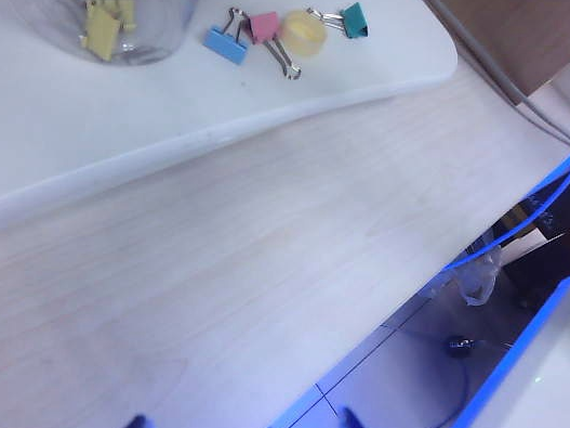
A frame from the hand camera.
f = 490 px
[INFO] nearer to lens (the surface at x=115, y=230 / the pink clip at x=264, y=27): the surface at x=115, y=230
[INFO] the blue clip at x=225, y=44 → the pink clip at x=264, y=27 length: 39 mm
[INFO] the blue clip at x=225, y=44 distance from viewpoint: 311 mm
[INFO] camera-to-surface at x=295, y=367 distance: 298 mm
